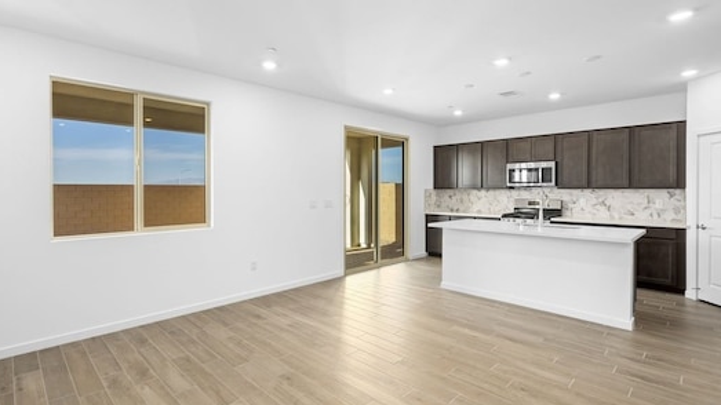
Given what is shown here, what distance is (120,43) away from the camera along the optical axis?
328cm

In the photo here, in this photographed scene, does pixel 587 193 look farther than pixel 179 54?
Yes

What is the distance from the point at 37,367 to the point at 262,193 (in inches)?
107

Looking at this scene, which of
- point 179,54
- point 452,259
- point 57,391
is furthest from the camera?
point 452,259

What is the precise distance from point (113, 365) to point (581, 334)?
4098 millimetres

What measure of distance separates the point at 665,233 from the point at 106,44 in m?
6.93

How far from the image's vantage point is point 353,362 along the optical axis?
9.89 ft

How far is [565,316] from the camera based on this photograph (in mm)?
4238

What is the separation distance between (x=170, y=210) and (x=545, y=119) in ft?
20.0

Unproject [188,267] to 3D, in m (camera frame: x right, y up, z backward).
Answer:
(-1.92, -0.72, -4.06)

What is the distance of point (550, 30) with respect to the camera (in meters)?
3.27

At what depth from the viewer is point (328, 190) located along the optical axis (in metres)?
5.68

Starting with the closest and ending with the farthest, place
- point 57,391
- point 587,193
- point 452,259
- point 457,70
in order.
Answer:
point 57,391
point 457,70
point 452,259
point 587,193

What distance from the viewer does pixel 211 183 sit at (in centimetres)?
425

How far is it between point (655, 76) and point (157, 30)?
17.8 feet

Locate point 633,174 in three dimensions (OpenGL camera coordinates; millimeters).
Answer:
(3970, 422, -5794)

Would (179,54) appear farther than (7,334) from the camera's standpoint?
Yes

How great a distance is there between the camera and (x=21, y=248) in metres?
2.96

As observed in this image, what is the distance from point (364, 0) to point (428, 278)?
4204 mm

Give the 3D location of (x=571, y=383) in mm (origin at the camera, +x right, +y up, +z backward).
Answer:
(1466, -1268, -2784)

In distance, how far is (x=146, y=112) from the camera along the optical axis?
12.6 ft

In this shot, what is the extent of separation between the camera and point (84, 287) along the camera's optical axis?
3318mm

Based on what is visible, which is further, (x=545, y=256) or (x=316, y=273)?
(x=316, y=273)
